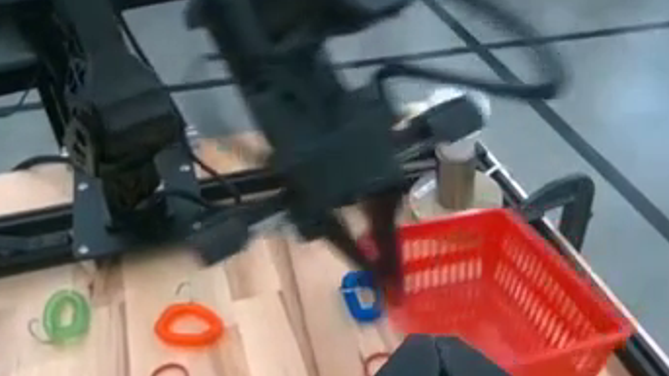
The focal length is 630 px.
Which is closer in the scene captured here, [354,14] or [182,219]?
[354,14]

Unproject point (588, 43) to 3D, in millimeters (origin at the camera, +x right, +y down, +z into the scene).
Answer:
(1229, -695, 3036)

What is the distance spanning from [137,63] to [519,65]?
260.7 cm

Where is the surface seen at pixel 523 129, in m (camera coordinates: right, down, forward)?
(0.733, -0.224, 2.421)

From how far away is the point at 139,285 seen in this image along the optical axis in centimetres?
59.5

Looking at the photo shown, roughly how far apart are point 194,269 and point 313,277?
0.12 meters

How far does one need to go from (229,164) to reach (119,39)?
0.720 ft

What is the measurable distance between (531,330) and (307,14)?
347 millimetres

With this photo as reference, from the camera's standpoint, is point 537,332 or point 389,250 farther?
point 537,332

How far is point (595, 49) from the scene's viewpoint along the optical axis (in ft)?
9.81

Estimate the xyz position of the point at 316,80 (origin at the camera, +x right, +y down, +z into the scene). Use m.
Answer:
(-0.009, -0.056, 0.346)

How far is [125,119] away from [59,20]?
92 millimetres

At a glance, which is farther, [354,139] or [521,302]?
[521,302]

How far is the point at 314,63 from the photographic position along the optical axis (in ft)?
1.14

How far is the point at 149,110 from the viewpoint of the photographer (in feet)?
1.81

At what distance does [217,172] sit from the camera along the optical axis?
2.379 feet

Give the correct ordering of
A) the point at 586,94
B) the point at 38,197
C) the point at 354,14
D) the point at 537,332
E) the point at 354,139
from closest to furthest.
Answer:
1. the point at 354,14
2. the point at 354,139
3. the point at 537,332
4. the point at 38,197
5. the point at 586,94

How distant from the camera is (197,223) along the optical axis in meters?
0.64

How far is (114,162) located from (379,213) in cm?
30.6

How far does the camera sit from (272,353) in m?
0.52

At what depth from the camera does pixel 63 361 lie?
525mm

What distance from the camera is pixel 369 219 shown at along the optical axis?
0.37 metres

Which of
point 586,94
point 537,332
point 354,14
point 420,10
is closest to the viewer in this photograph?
point 354,14
